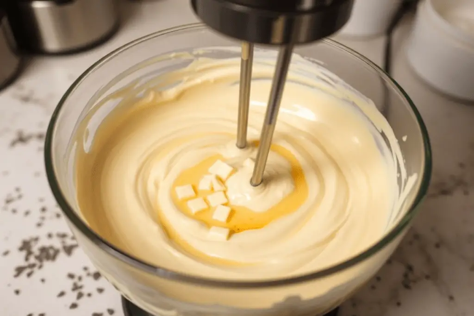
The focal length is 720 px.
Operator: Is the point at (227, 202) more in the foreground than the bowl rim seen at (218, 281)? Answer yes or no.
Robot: No.
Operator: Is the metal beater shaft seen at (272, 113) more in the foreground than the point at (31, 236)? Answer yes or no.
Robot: Yes.
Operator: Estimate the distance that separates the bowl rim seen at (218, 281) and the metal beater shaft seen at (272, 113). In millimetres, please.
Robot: approx 118 mm
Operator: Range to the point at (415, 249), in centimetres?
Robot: Looks like 58.4 cm.
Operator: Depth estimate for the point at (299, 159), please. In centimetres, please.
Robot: The depth is 57.3 cm.
